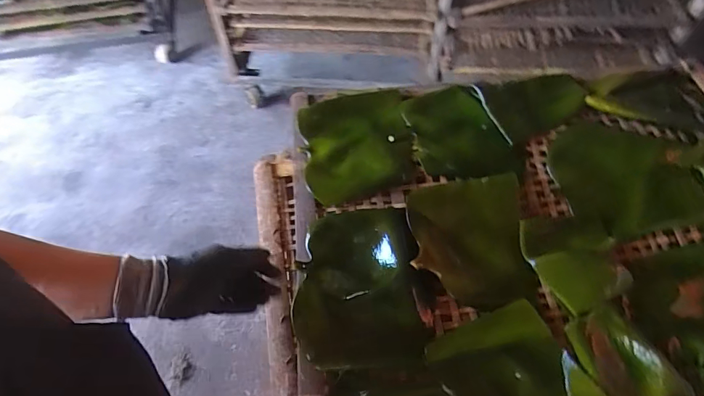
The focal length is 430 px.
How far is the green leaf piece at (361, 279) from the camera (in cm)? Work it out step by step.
Edge pixels: (361, 210), (361, 368)
Physical size: about 22.1 cm
Size in the image = 368 - 210 = 158 px
Distance = focal length * physical size / size in the image = 430 * 22.1 / 158 = 60.1 cm
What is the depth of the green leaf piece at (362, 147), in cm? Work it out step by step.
Edge pixels: (307, 150), (412, 137)
Physical size: about 17.8 cm
Size in the image = sqrt((412 - 307)^2 + (150 - 137)^2) = 106 px
Distance = focal length * physical size / size in the image = 430 * 17.8 / 106 = 72.2 cm
